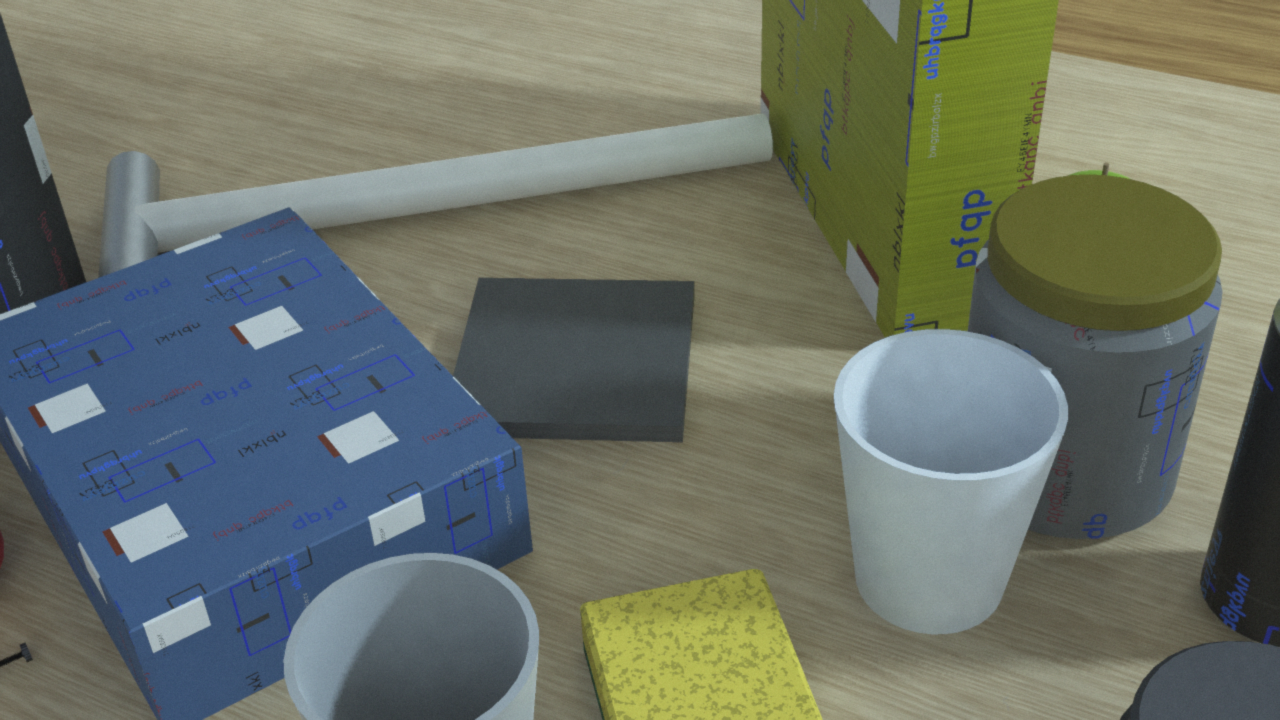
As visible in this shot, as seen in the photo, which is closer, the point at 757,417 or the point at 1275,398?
the point at 1275,398

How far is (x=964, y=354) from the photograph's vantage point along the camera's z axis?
0.575 metres

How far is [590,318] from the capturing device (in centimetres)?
71.9

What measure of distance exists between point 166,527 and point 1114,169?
0.512m

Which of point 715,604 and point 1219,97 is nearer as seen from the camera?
point 715,604

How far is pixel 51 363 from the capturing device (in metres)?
0.630

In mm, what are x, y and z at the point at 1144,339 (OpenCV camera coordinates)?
(175, -7, 548)

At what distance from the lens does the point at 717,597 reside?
1.850ft

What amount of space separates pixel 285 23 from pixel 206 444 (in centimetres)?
45.9

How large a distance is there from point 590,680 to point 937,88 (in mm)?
267

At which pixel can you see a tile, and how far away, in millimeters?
(580, 357), 697 millimeters

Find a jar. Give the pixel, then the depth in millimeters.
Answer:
(1105, 335), 548 millimeters

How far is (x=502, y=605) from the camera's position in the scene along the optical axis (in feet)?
1.608

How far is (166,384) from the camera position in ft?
2.026

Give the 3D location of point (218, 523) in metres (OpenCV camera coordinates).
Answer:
(-0.149, 0.058, 0.557)

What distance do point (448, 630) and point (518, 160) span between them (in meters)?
0.344

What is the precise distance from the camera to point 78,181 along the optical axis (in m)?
0.842

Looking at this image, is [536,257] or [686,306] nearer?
[686,306]

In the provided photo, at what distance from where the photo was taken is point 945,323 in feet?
2.309
